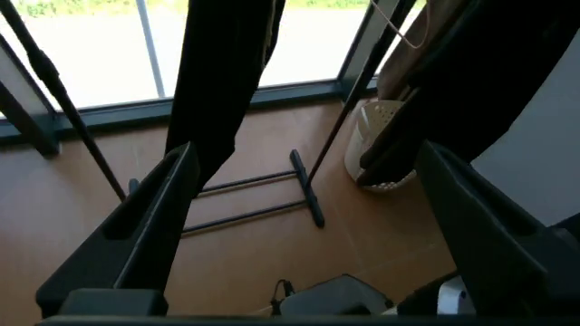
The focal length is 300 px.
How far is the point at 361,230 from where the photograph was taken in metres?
1.421

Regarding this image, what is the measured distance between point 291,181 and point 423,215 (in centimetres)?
72.1

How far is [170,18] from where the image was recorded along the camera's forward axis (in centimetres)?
139.2

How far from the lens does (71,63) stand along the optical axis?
4.682 ft

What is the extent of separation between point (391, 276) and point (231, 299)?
0.714 m

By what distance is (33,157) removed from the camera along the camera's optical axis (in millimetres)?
1327

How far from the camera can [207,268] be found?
119.4 cm

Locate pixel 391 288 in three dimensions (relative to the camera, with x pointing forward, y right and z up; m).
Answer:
(1.300, 0.459, -0.555)

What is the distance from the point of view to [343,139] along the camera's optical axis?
1.705 m

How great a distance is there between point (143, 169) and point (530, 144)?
1.816 meters

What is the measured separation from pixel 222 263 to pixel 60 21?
50.30 inches

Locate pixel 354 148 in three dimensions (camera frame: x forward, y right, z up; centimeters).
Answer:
(149.2, 33.6, 7.1)

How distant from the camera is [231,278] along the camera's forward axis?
3.908 ft

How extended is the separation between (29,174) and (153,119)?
572 mm

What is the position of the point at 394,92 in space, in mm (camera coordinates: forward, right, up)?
(1756, 634, 419)

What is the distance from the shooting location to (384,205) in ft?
5.011

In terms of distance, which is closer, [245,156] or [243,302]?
[243,302]

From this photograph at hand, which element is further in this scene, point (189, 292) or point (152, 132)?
point (152, 132)

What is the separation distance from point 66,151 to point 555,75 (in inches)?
85.83

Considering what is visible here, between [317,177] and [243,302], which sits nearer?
[243,302]

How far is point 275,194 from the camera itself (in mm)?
1426
